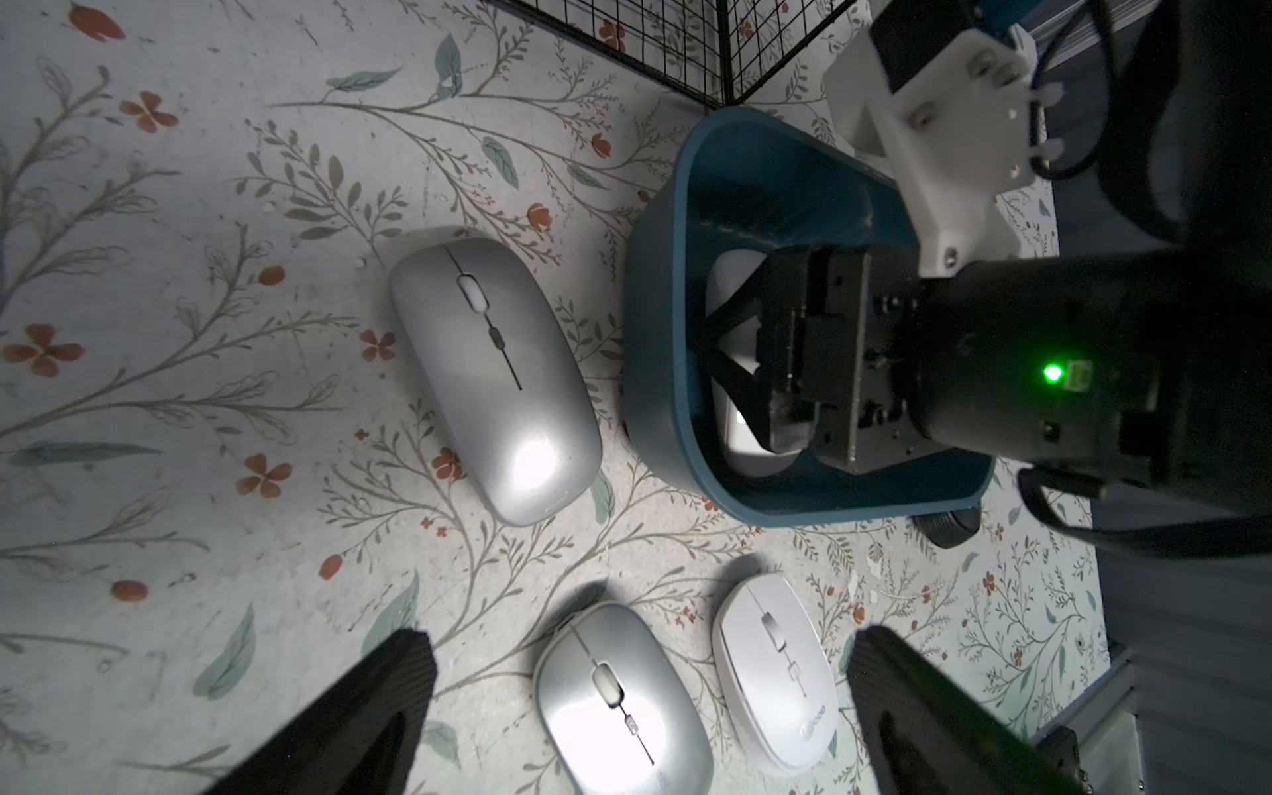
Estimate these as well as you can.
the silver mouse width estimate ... 0.056 m
